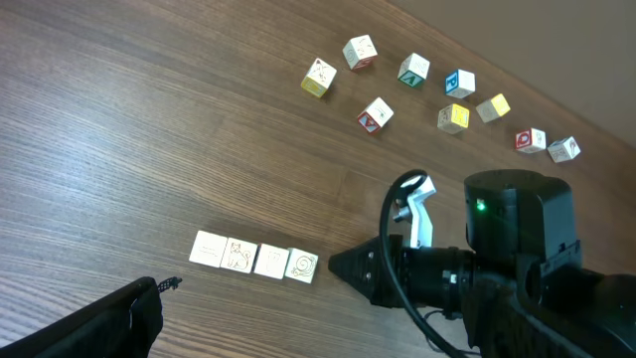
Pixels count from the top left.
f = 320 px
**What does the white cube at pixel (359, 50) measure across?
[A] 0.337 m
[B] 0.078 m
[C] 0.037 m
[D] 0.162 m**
[C] 0.037 m

